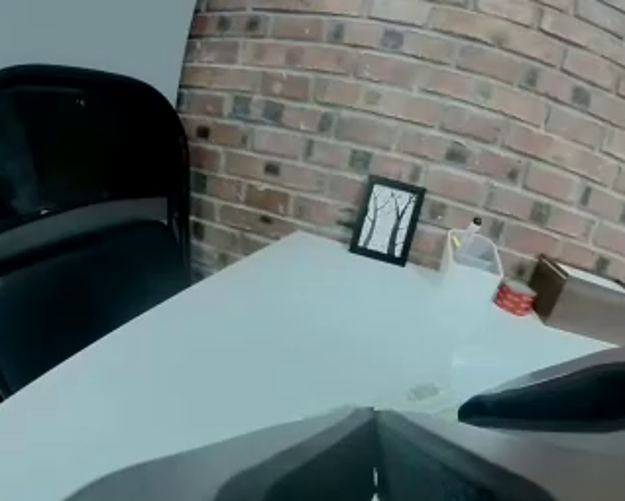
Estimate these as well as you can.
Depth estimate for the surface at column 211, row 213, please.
27.5 inches

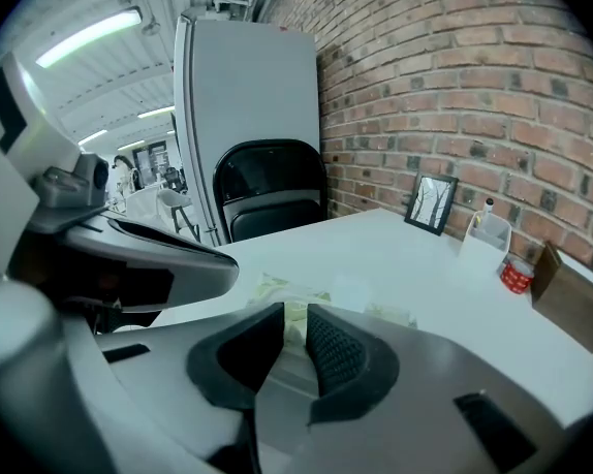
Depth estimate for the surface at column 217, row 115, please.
16.2 inches

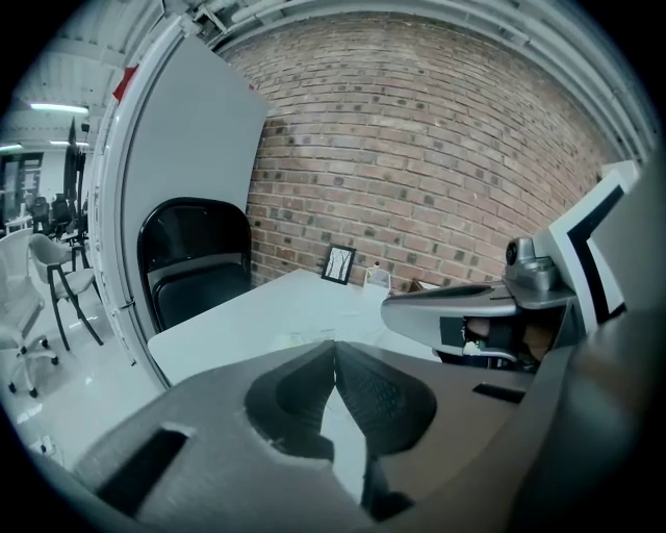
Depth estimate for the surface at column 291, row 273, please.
24.9 inches

